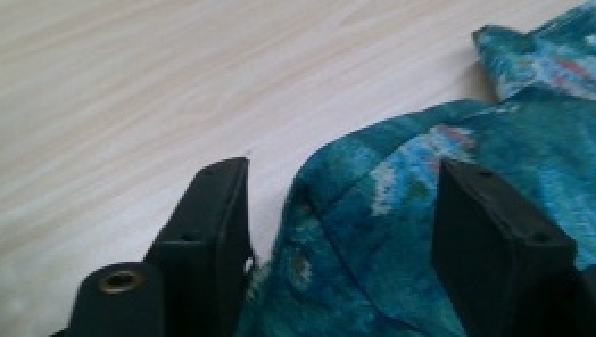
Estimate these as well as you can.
Taking depth into account, pixel x=467, y=28 and pixel x=183, y=294 are 7.7 inches apart.
Straight-line distance, pixel x=180, y=126 to pixel x=19, y=135: 2.9 inches.
The camera is separated from pixel x=14, y=64 by 9.3 inches.
